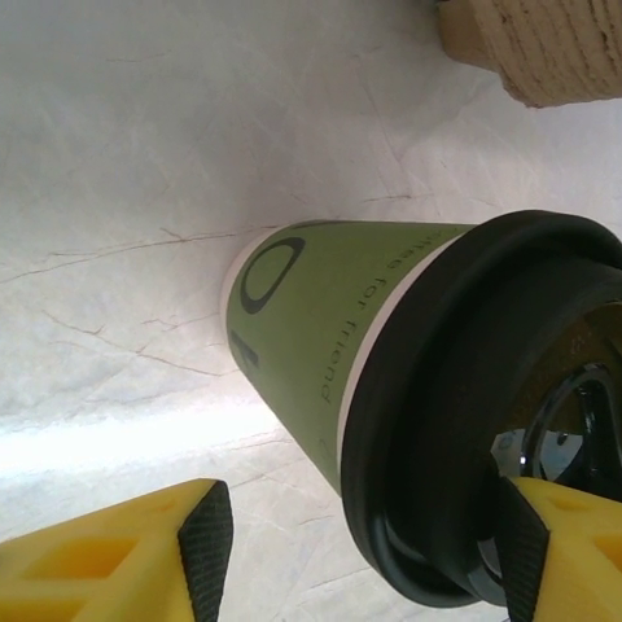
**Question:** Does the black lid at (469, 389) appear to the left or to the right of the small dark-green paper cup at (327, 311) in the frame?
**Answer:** Right.

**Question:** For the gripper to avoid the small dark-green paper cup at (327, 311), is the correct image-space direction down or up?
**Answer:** Down.

